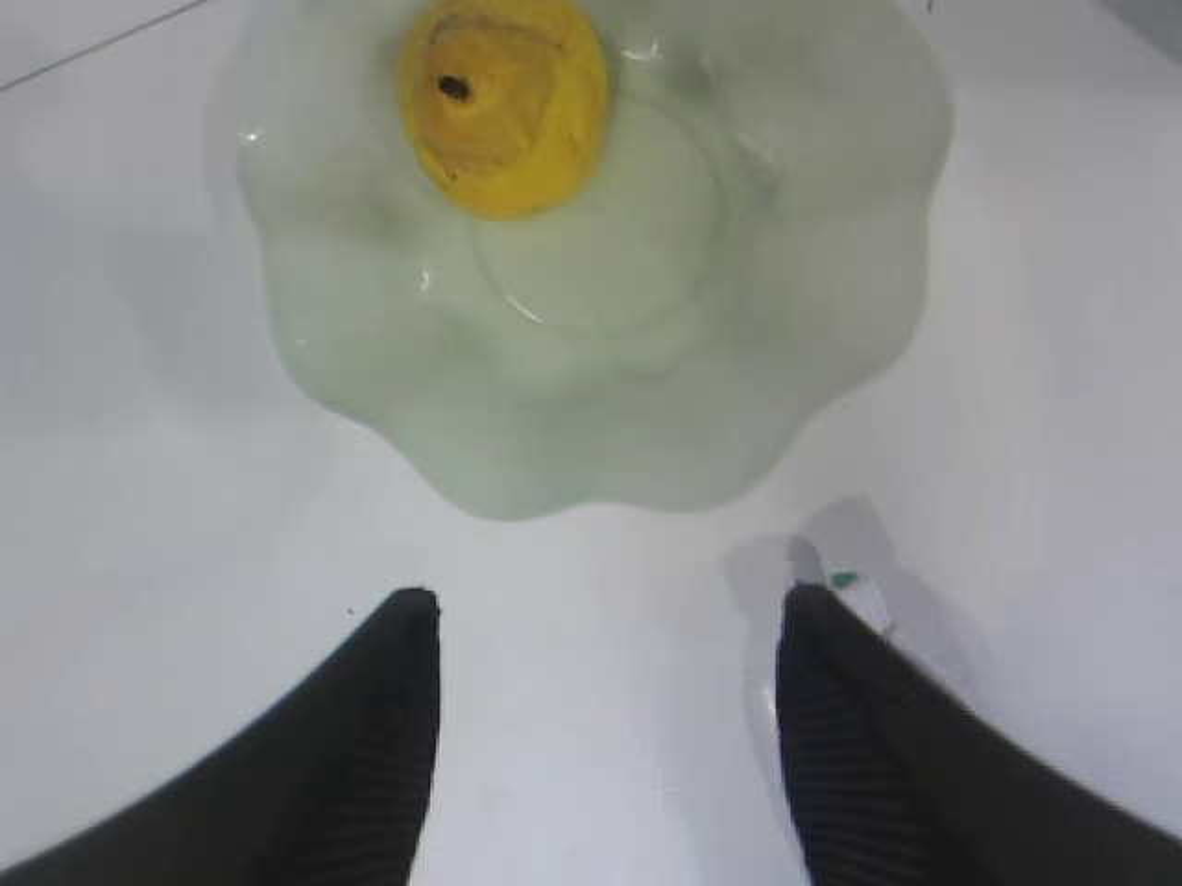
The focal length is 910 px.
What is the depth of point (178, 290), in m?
0.33
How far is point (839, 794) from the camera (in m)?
0.10
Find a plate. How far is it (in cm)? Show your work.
Position in the image: (610, 370)
Opposite edges: (263, 260), (926, 260)
Span in pixels = 926 - 263 = 663 px
Physical span ≈ 22.4 cm
Depth = focal length * physical span / span in pixels = 910 * 22.4 / 663 = 30.7 cm
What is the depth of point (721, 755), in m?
0.33
